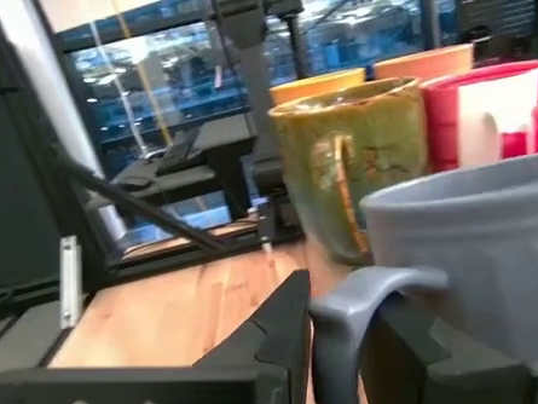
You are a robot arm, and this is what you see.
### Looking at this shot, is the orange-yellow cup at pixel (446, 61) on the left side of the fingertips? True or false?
False

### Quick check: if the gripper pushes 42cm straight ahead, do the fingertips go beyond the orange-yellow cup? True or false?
True

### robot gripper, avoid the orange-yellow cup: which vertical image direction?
Down

